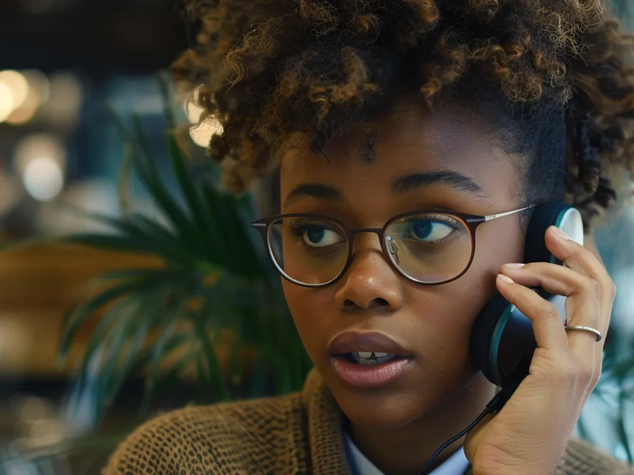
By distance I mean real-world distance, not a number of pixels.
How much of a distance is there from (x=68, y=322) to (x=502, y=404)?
0.78m

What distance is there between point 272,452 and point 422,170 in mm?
378

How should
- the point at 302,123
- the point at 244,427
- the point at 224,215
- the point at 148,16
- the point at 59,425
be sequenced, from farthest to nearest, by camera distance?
the point at 148,16 > the point at 59,425 > the point at 224,215 > the point at 244,427 > the point at 302,123

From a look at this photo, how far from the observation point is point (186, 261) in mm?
1455

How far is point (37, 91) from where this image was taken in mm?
8492

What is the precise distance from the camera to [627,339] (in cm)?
171

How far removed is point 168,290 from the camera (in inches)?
57.8

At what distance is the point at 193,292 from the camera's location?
147 cm

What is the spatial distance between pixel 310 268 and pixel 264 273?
522 mm

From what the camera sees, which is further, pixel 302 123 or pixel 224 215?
pixel 224 215

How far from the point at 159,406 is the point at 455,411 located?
325 cm

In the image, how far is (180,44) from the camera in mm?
2104

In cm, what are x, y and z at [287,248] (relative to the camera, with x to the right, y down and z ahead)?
(-3, 1, 95)

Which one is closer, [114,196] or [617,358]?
[617,358]

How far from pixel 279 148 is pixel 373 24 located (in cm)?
15

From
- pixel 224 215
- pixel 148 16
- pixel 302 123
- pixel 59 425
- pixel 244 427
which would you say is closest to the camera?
pixel 302 123

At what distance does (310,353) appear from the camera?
953mm

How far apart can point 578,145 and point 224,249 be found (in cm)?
59

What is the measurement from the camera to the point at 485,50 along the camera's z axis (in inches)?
34.6

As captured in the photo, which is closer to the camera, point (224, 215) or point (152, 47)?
point (224, 215)

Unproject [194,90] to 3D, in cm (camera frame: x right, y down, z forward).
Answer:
(-15, -18, 113)

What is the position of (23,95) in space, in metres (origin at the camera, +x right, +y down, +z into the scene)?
(-2.47, -1.20, 7.62)

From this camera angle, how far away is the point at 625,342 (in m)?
1.63
